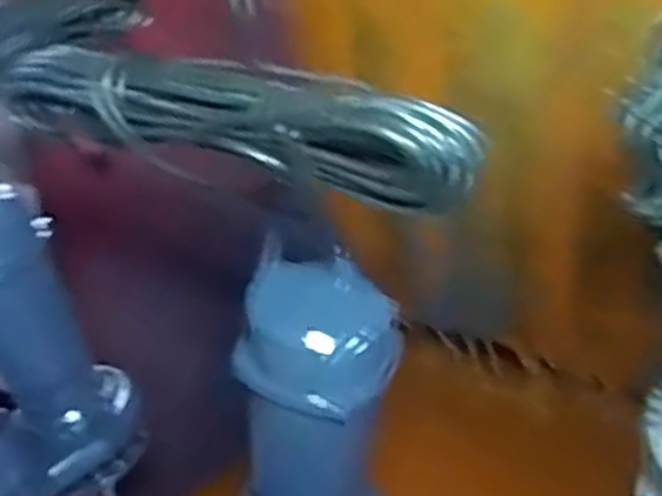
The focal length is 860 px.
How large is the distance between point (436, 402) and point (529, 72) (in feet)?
3.818

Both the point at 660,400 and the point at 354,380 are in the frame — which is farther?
the point at 354,380

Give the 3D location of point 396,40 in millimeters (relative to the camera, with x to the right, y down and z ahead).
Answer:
(108, -340, 1415)

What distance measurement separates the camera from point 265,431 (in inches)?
35.53

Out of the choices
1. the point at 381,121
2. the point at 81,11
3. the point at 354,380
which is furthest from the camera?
the point at 81,11

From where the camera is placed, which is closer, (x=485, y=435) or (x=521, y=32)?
(x=521, y=32)

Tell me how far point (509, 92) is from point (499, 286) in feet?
1.398

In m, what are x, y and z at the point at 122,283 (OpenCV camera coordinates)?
(-0.409, 0.071, 1.697)

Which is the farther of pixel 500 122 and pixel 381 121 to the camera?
pixel 500 122

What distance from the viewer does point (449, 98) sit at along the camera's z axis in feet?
4.669

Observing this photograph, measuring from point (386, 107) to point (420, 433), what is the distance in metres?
1.926

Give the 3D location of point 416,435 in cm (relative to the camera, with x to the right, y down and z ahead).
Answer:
(23.3, 50.9, 231.9)

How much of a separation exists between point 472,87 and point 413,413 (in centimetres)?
118.5

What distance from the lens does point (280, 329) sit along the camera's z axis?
767mm

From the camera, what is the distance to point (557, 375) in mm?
1980

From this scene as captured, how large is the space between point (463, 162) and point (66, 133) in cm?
29.8

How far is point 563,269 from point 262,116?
3.730 ft

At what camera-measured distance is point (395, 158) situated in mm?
493

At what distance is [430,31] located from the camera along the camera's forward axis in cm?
139.3

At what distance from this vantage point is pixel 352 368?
2.447 ft

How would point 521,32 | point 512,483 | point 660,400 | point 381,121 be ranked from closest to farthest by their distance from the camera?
point 381,121 → point 660,400 → point 521,32 → point 512,483

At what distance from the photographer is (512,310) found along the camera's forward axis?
1.656 metres

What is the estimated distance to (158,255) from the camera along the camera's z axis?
5.517 ft
